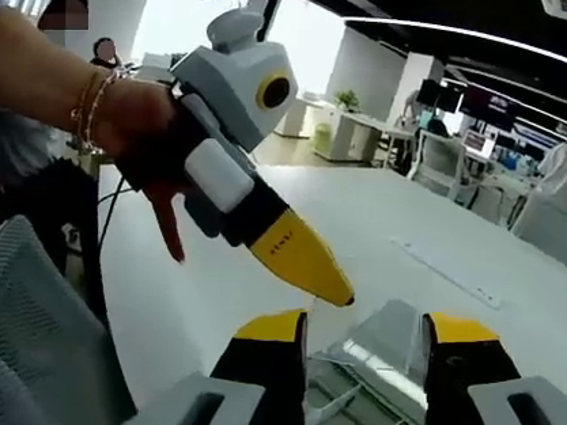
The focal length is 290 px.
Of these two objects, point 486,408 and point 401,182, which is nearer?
point 486,408

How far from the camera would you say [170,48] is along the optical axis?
328.0 centimetres

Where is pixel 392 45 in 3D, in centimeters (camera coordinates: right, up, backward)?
(219.2, 363.3, -510.4)

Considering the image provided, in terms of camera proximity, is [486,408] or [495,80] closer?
[486,408]

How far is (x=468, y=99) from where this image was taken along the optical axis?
7.615 ft

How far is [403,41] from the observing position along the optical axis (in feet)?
16.488

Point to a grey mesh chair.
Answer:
(19, 359)

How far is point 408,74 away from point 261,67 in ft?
21.027

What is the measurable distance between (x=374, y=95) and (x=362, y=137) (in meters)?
1.926

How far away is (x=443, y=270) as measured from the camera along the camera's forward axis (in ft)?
1.765

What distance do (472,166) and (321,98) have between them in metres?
3.371

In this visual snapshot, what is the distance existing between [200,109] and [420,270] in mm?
531

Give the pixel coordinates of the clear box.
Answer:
[355,394]

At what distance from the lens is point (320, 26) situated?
14.546ft

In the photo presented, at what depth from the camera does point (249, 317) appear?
1.143 ft

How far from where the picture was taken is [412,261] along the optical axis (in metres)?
0.556

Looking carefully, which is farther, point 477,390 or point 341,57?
point 341,57

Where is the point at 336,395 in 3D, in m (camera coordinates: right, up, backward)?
(0.043, -0.195, -0.255)

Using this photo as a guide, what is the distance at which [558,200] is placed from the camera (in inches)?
56.80
